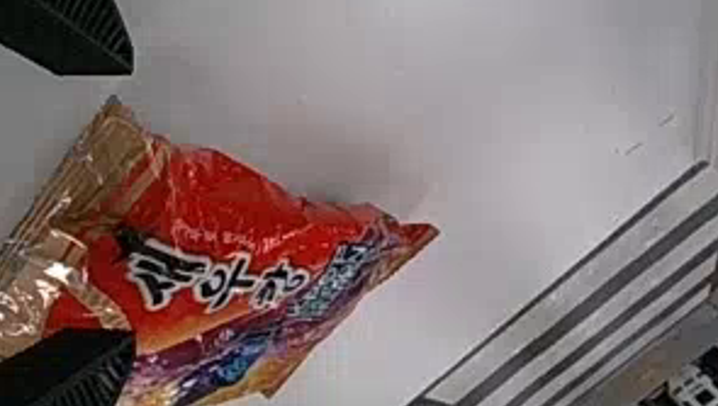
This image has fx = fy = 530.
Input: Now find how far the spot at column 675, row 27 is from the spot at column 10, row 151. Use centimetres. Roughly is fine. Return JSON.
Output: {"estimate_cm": 41}
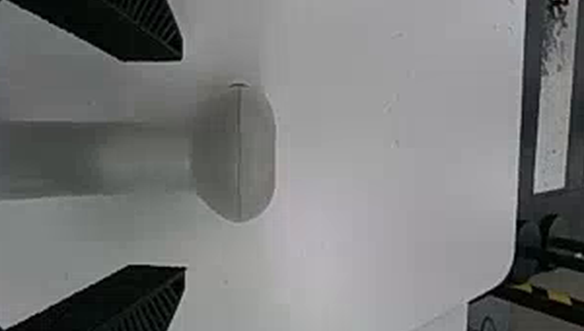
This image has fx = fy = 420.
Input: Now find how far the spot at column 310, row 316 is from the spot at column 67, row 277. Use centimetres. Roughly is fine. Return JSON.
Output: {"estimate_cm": 17}
